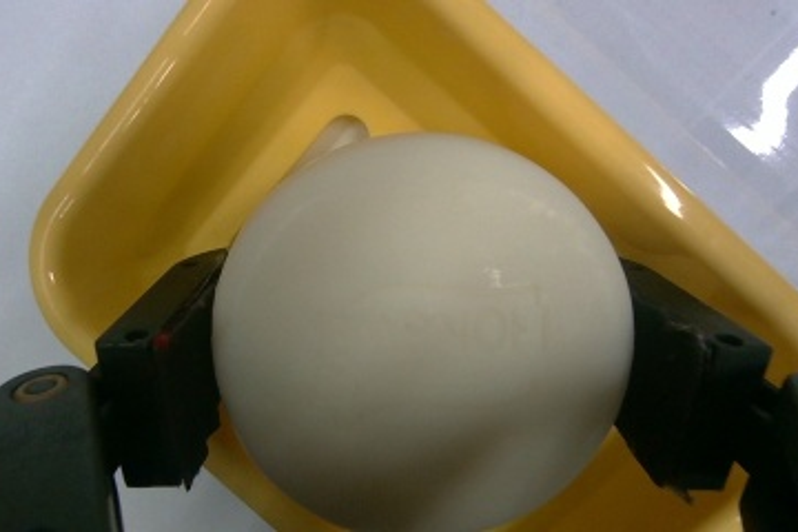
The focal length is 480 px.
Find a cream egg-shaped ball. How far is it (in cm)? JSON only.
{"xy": [422, 340], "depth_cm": 6.8}
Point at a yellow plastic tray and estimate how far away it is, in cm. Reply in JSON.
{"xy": [262, 67], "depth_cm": 10.1}
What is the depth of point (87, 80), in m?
0.122
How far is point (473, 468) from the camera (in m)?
0.072
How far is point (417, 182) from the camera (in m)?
0.070
